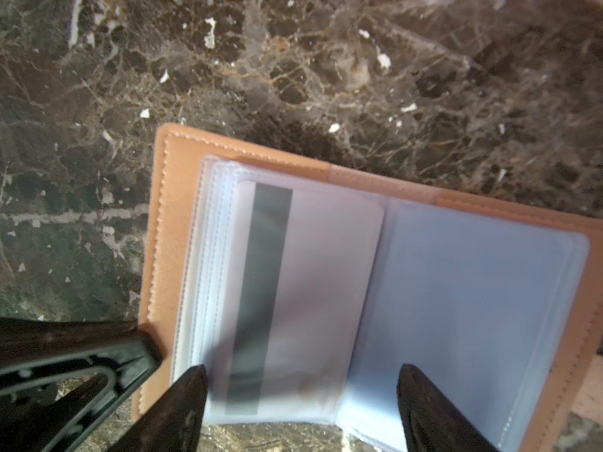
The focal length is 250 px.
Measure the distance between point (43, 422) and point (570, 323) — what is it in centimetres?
19.4

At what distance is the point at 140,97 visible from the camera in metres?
0.13

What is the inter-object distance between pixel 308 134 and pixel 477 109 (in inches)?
2.47

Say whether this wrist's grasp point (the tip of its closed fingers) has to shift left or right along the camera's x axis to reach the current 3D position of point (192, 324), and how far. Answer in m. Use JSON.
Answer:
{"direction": "left", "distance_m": 0.039}

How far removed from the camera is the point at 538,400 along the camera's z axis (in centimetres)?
8.7

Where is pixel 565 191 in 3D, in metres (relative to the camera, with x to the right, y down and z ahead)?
(0.090, -0.011, 0.087)

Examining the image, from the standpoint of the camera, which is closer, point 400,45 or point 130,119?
point 400,45

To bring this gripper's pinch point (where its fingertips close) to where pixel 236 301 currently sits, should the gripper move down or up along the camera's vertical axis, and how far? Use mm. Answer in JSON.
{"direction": "up", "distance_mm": 29}

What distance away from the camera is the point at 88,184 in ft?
0.49

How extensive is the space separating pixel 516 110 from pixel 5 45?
10.80 inches

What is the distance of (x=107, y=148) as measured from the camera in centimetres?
14.3

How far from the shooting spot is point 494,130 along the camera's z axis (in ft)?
0.30

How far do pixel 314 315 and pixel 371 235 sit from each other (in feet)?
0.11

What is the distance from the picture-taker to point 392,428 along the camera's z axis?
0.321 ft

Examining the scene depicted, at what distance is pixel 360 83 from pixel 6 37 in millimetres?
219

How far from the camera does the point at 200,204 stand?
0.293 feet

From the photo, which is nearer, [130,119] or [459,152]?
[459,152]

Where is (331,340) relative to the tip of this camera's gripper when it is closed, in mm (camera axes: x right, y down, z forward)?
(13, -13, 2)

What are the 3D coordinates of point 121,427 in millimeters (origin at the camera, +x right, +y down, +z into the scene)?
(-118, 123, 160)

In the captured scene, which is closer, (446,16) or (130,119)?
(446,16)

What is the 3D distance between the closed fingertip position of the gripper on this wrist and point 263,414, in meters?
0.02

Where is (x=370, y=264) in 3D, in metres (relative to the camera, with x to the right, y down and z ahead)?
(0.025, 0.014, 0.092)

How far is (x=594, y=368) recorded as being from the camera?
0.286 feet

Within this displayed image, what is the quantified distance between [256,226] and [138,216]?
95 millimetres

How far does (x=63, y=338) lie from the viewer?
81mm
